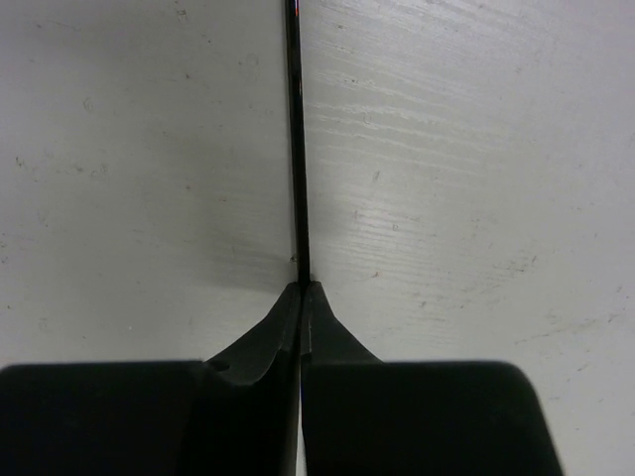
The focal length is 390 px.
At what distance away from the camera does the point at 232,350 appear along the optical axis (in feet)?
0.275

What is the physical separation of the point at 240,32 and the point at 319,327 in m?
0.080

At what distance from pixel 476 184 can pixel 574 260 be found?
6.3 centimetres

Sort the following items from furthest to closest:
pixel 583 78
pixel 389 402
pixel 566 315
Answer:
1. pixel 566 315
2. pixel 583 78
3. pixel 389 402

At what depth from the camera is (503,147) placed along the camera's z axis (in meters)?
0.130

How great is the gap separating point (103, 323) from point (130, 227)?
0.152ft

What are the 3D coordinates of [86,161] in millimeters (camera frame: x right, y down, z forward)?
(-70, -24, 117)

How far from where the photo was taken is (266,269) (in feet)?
0.476

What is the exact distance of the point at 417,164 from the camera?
13.0cm

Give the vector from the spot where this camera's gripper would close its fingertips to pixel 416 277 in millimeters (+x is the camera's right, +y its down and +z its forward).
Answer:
(43, -5, 6)

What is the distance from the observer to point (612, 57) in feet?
0.388

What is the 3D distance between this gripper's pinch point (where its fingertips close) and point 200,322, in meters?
0.044

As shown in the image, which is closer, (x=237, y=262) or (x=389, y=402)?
(x=389, y=402)

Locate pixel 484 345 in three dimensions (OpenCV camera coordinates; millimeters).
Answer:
(77, 49, 182)

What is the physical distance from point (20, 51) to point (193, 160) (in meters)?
0.050

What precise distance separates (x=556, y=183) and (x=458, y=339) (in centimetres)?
7.9

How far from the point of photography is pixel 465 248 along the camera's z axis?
150 millimetres

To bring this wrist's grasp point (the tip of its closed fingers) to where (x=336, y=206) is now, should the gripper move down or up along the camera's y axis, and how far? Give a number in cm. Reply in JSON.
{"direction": "up", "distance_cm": 3.1}

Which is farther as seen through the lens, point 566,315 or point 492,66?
point 566,315

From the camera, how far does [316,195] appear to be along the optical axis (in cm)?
13.2

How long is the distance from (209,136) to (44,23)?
4.8 centimetres

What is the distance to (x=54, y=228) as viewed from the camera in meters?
0.127

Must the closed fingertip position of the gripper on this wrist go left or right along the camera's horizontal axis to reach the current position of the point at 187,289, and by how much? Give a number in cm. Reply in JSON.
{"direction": "left", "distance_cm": 4.4}

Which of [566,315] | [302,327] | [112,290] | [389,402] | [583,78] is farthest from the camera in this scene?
[566,315]

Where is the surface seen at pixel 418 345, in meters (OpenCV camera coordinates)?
(0.045, 0.047, 0.177)

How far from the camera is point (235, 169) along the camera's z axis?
0.405ft
